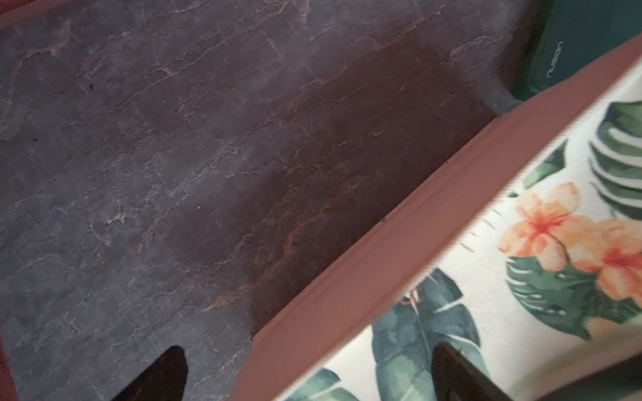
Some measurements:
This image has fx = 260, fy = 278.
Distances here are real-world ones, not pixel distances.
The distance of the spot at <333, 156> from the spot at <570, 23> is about 0.205 meters.
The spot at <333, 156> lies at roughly 0.244 meters from the camera.
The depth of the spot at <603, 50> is 0.217 meters.
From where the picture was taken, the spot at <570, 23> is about 0.217 meters away.
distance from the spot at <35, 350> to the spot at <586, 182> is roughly 0.449 meters
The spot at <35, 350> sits 0.245 meters from the camera.
